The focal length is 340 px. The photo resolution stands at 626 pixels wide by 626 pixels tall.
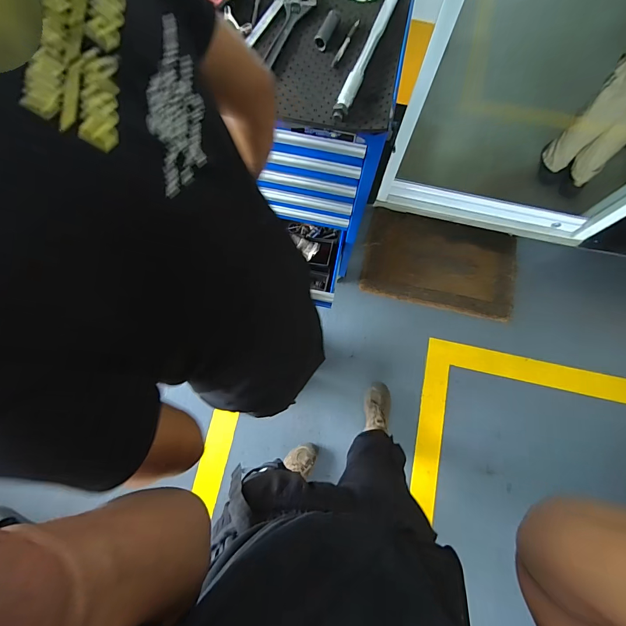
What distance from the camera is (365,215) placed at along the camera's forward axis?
1.717 m

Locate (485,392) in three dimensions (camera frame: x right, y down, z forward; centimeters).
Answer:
(76.8, 35.5, 149.8)

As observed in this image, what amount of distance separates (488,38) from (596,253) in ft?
3.802

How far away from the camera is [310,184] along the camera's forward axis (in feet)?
2.819

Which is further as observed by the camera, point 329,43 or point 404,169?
point 404,169

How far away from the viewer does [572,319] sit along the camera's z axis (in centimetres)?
171.4

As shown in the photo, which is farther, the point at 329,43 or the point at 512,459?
the point at 512,459

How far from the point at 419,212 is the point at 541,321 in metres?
0.921

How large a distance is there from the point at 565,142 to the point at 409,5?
1.259 meters

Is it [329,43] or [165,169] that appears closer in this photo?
[165,169]

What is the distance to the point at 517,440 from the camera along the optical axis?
136.7 cm

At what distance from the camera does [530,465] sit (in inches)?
51.76

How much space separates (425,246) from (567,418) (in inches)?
37.55

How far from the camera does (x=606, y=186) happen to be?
5.122 ft

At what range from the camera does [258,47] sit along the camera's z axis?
2.233ft

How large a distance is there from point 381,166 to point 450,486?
1423mm

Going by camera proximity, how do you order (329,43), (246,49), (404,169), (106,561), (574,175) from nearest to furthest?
1. (106,561)
2. (246,49)
3. (329,43)
4. (574,175)
5. (404,169)

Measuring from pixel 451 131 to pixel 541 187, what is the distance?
57.8 centimetres

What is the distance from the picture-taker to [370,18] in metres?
0.702

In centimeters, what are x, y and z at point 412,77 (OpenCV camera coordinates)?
(29.5, -69.9, 99.8)

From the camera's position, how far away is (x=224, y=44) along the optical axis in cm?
41.0

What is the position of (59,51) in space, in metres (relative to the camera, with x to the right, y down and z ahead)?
(-0.147, -0.152, 0.195)

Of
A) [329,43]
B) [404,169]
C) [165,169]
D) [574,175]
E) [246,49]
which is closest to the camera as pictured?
[165,169]
